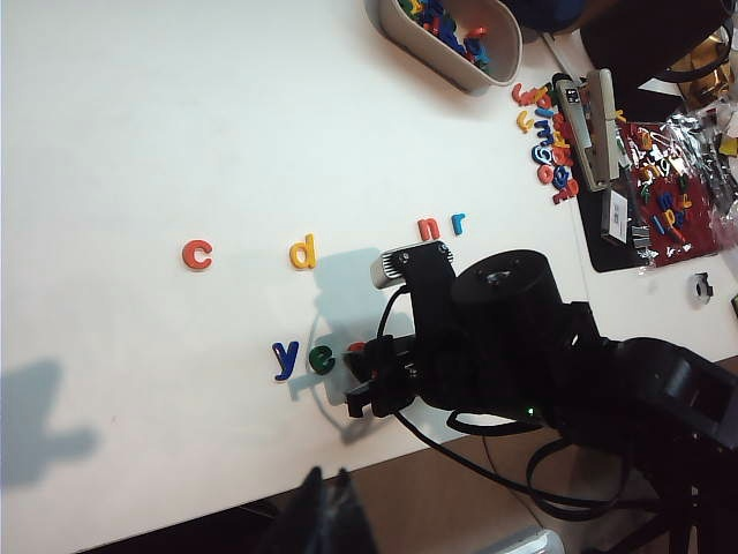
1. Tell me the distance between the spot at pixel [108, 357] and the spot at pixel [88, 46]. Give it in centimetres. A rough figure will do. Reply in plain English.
The Euclidean distance from the spot at pixel [108, 357] to the spot at pixel [88, 46] measures 24 centimetres.
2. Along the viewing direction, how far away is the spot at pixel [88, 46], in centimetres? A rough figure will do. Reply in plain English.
From where the picture was taken, the spot at pixel [88, 46] is about 41 centimetres away.
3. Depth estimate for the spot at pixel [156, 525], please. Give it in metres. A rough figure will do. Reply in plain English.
From where the picture was taken, the spot at pixel [156, 525] is about 0.38 metres away.
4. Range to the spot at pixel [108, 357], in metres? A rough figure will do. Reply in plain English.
In camera coordinates, the spot at pixel [108, 357] has a depth of 0.38 metres.
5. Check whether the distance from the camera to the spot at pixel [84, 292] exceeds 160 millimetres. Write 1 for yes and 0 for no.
1
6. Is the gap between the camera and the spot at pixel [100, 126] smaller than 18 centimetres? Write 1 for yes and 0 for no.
0
